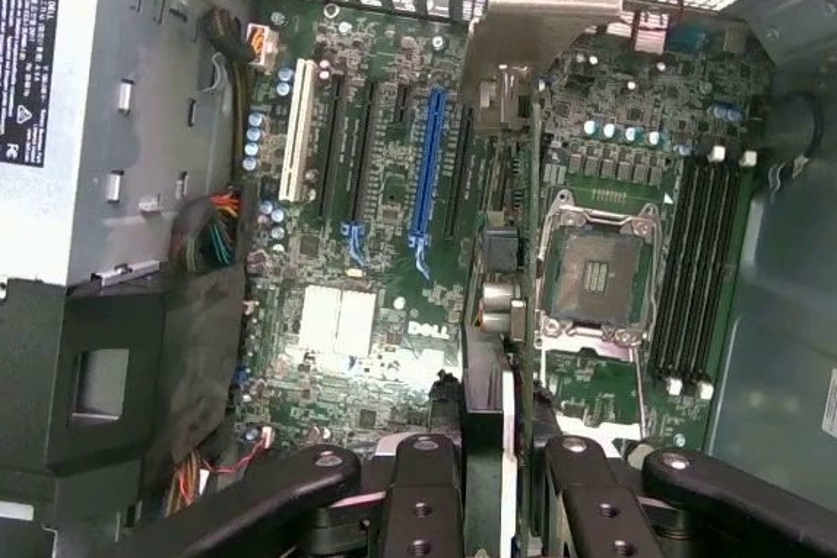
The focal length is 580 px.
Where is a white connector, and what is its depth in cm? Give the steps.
Location: (306, 75)
Endpoints: (290, 200), (307, 61)
Span in pixels = sqrt((307 - 290)^2 + (200 - 61)^2) = 140 px
Physical span ≈ 8.4 cm
Depth = focal length * physical span / span in pixels = 580 * 8.4 / 140 = 34.8 cm
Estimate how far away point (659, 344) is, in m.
0.368
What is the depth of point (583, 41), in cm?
35.5
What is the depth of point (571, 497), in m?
0.087
